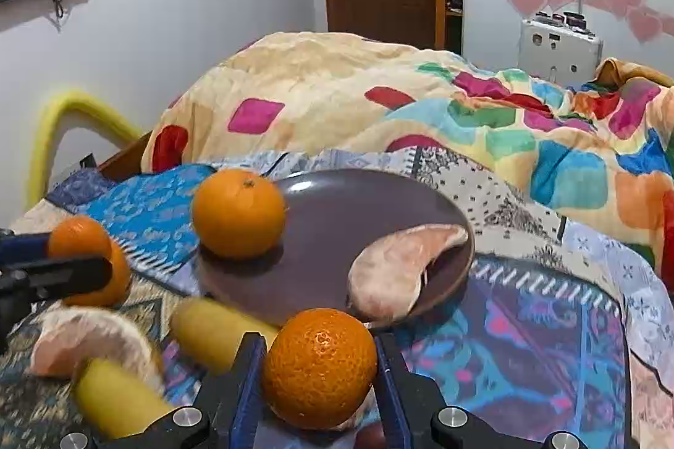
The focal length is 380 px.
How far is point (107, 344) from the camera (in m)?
0.198
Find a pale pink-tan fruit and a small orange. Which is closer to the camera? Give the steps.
Pale pink-tan fruit: at (386, 274), depth ≈ 21.0 cm
Small orange: at (320, 363), depth ≈ 9.9 cm
Comparison: 9.9 < 21.0
Closer: small orange
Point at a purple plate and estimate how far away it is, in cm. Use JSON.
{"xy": [338, 210], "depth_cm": 31.3}
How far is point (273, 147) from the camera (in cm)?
55.6
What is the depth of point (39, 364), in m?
0.198
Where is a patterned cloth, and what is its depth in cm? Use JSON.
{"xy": [595, 140], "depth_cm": 47.6}
